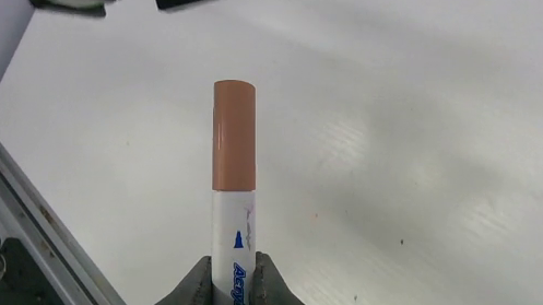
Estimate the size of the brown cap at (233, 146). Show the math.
Real size: about 3.1 cm
Edges: (233, 81), (233, 190)
Size in the image = 190 - 81 = 109 px
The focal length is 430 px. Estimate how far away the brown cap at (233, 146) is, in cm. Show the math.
Depth = focal length * real size / size in the image = 430 * 3.1 / 109 = 12.2 cm
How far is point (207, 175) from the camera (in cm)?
34.1
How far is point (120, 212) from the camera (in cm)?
38.6
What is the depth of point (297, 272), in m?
0.289
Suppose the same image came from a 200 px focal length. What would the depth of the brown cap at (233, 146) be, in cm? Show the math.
Depth = focal length * real size / size in the image = 200 * 3.1 / 109 = 5.7 cm
